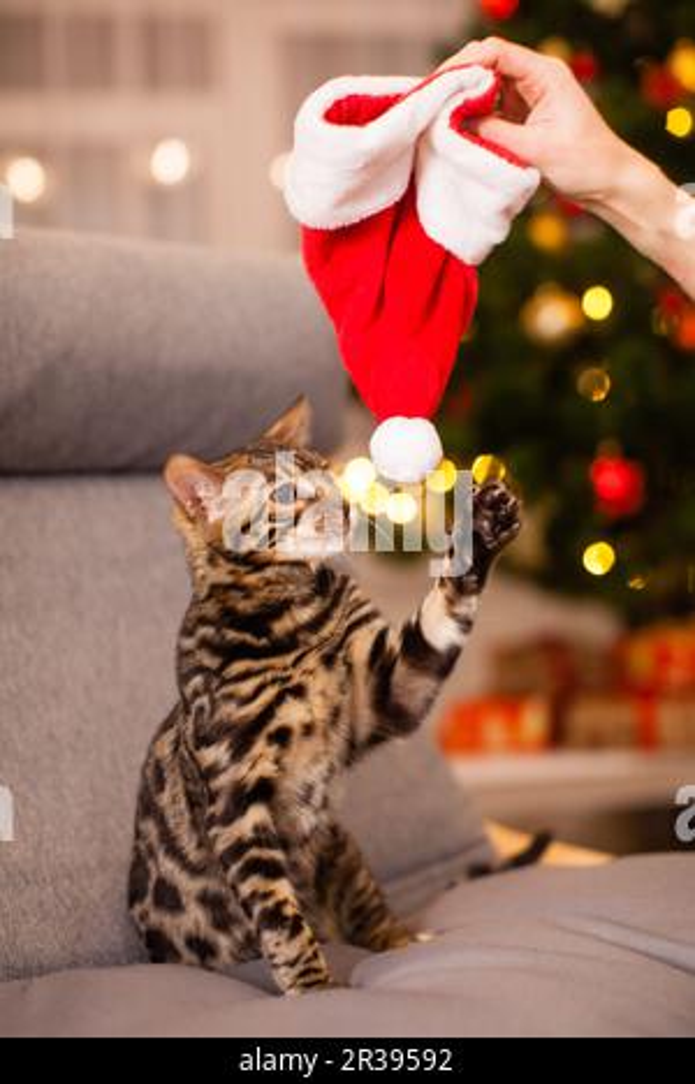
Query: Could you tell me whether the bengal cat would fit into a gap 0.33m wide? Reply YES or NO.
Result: YES
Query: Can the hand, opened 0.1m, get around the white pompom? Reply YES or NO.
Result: YES
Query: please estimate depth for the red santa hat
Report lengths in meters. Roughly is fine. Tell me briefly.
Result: Approximately 1.3m.
